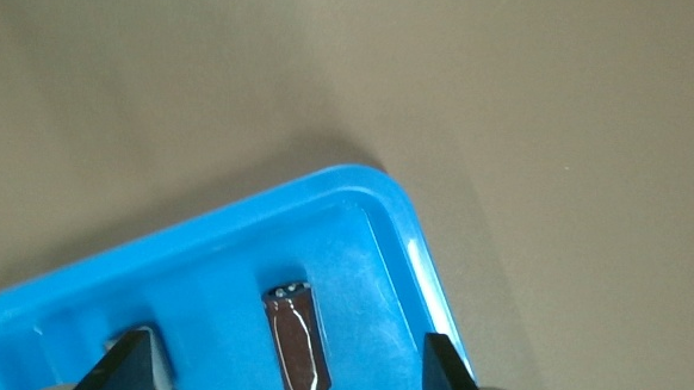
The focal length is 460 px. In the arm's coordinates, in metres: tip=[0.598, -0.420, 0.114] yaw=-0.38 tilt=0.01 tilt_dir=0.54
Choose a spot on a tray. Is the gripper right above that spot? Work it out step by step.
Tray: pixel (402, 237)
Going straight down, the gripper lands at: (298, 271)
Gap right in the picture ≈ 0.056 m
Gap up in the picture ≈ 0.026 m
Picture right, in the arm's axes = (cos(yaw), sin(yaw)) = (cos(-0.38), sin(-0.38)) = (0.929, -0.371)
Picture up, in the arm's axes = (-sin(yaw), cos(yaw)) = (0.371, 0.929)
Move = gap right × picture right + gap up × picture up = 0.056 × (0.929, -0.371) + 0.026 × (0.371, 0.929) = (0.062, 0.003) m
Target = tip + move = (0.598, -0.420) + (0.062, 0.003) = (0.660, -0.417) m
Length of the move = √(0.062² + 0.003²) = 0.062 m
Lined up (within 0.02 m)? 0.062 ≥ 0.02, so no
